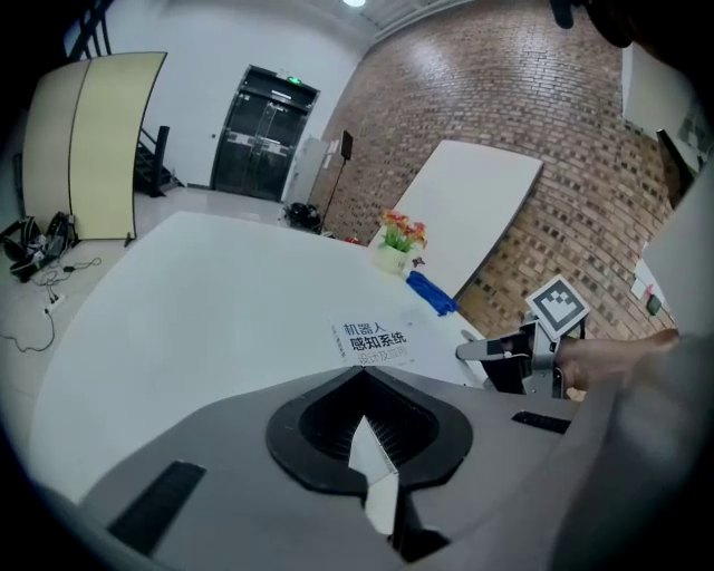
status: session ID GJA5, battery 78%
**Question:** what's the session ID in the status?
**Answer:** The session ID is GJA5.

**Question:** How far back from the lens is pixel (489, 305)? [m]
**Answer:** roughly 0.99 m

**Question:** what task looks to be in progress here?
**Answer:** Handheld gripper tabletop manipulation, exact goal unclear

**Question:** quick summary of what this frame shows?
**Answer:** A fisheye gripper-camera view of a white table with a Chinese-titled book, potted flowers and a blue item on it, in a room with a brick wall and dark double doors.

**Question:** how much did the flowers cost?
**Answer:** Can't tell from the photo.

